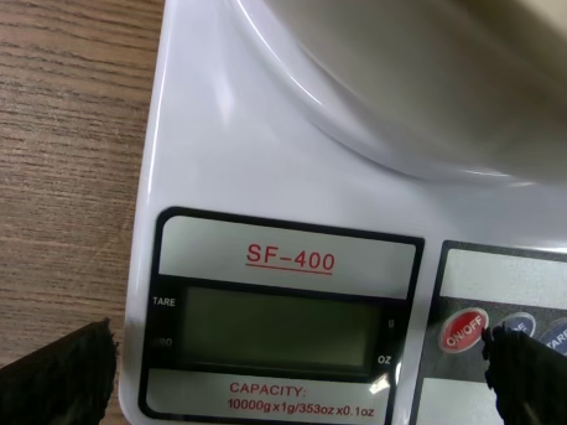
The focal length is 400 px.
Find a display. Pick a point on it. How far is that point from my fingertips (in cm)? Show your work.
Where the fingertips would meet: pixel (306, 349), depth ≈ 9.5 cm
Display: pixel (250, 330), depth ≈ 10.3 cm
Ahead = object depth - fingertip depth = 10.3 - 9.5 = 0.8 cm
Right of the fingertips ≈ -1.4 cm
Down from the fingertips ≈ -0.2 cm
Total distance = sqrt(ahead^2 + right^2 + down^2) = sqrt(0.8^2 + (-1.4)^2 + (-0.2)^2) = 1.6 cm
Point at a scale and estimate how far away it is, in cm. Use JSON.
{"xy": [329, 268], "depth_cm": 10.3}
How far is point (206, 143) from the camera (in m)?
0.098
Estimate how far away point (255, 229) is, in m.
0.100
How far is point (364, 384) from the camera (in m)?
0.108
